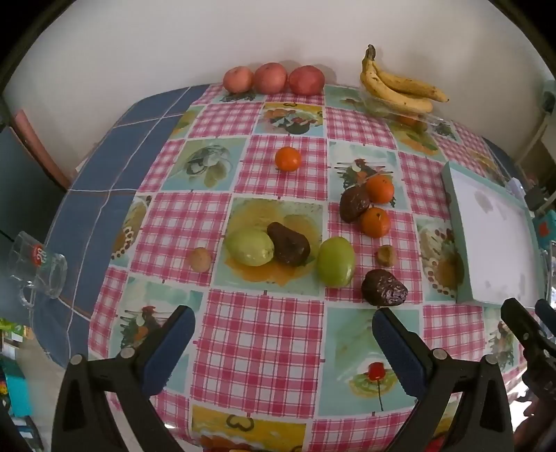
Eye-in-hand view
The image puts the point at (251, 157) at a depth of 0.295 m.
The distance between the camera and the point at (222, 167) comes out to 0.288 m.
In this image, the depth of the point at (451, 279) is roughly 0.212 m.
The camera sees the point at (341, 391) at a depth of 0.165 m.
